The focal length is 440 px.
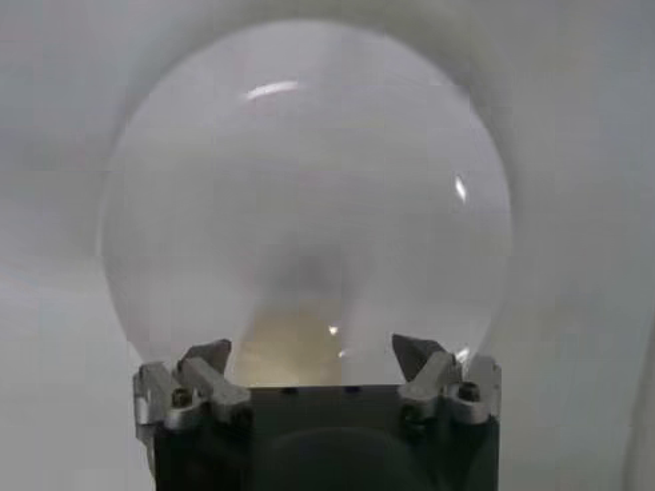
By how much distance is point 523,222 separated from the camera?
389 mm

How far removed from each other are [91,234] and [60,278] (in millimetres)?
42

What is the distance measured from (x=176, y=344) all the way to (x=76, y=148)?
17.0 cm

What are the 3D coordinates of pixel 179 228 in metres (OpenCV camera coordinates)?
(-0.115, -0.013, 0.333)

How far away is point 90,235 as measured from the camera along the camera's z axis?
330 mm

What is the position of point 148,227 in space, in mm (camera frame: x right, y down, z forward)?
(-135, -14, 324)

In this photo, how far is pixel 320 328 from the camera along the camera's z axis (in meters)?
0.361

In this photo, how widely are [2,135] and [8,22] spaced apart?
0.274ft

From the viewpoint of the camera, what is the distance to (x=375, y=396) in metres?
0.163

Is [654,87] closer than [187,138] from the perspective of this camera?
No

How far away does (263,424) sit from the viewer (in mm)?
146

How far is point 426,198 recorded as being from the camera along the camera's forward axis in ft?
1.204

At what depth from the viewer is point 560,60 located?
1.264 ft

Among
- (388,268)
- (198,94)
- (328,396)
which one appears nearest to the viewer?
(328,396)

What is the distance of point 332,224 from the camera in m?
0.359

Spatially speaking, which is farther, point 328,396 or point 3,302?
point 3,302

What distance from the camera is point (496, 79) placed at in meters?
0.378

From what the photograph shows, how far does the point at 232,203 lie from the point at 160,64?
0.120 m

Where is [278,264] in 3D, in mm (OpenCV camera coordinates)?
(-40, 16, 354)

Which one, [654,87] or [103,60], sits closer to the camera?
[103,60]

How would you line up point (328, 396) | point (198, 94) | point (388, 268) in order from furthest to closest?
1. point (388, 268)
2. point (198, 94)
3. point (328, 396)

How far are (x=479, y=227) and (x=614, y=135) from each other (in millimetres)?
152

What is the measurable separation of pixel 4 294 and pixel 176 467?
28.2cm
